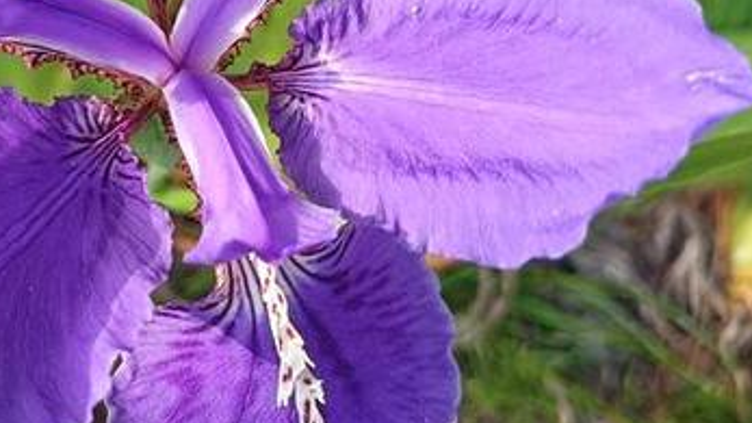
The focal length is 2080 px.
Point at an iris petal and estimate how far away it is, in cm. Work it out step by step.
Position in the image: (497, 90)
Opposite edges: (271, 116), (744, 63)
Span in the image = sqrt((744 - 271)^2 + (116 - 63)^2) = 476 px
Physical span ≈ 4.4 cm
Distance from the camera = focal length * physical span / span in the image = 2080 * 4.4 / 476 = 19.2 cm
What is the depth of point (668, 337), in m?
0.321
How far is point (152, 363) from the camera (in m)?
0.206
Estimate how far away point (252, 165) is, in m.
0.200
